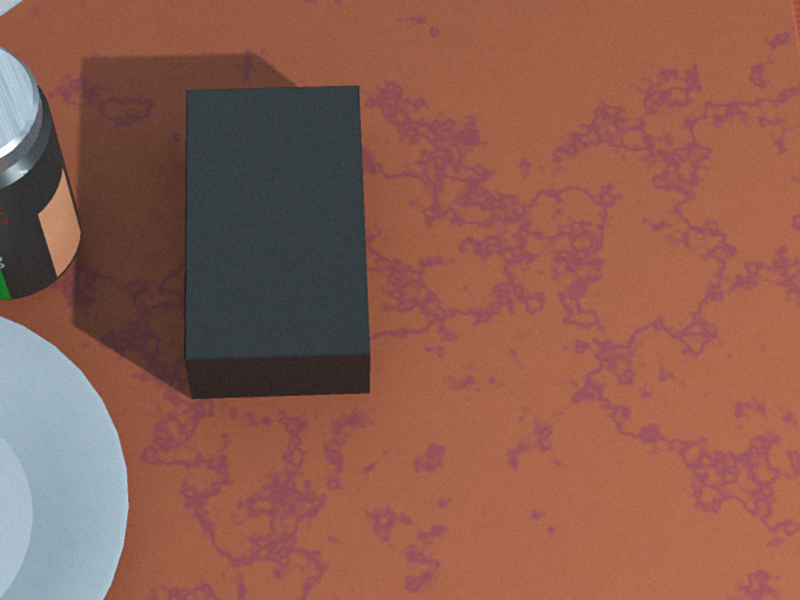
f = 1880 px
<question>Length of the straight line joining the box at x=275, y=243 and the spot at pixel x=335, y=450?
a: 14.0 cm b: 9.8 cm</question>
<answer>b</answer>
<question>Estimate the distance between the camera and the box at x=275, y=243.
a: 55.4 cm b: 85.5 cm</question>
<answer>b</answer>
<question>Would you say the spot at pixel x=212, y=126 lies more than 210 cm from where the camera is?
a: No b: Yes</question>
<answer>a</answer>
<question>Estimate the camera's range to the spot at pixel x=299, y=94.
a: 325.3 cm b: 170.3 cm c: 89.1 cm</question>
<answer>c</answer>
<question>How far from the camera would you say the spot at pixel x=335, y=450 is?
a: 58.5 cm b: 184.7 cm c: 125.9 cm d: 85.8 cm</question>
<answer>d</answer>
